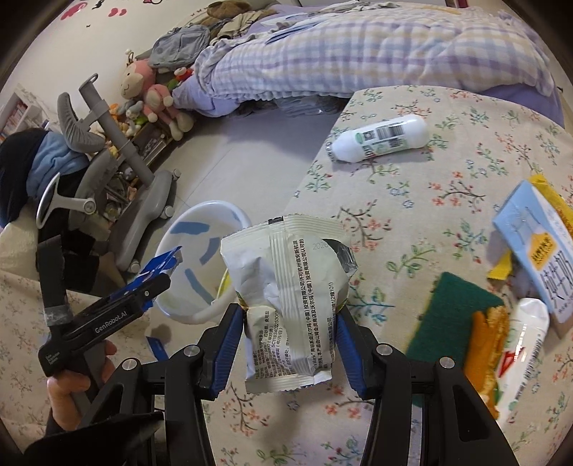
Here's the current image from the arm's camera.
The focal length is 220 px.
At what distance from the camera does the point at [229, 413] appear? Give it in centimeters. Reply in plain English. The point at [229, 413] lies at roughly 16.3 centimeters from the camera.
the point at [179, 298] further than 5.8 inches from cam yes
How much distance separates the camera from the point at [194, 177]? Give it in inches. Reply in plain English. The estimated depth of the point at [194, 177] from the camera is 39.8 inches.
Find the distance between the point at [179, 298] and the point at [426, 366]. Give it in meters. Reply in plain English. The direct distance between the point at [179, 298] and the point at [426, 366] works out to 0.358 meters.
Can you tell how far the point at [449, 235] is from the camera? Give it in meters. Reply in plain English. Measured from the camera, the point at [449, 235] is 0.152 meters away.
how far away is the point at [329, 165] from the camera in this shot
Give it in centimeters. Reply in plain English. Along the camera's viewing axis, the point at [329, 165] is 24.5 centimeters out.
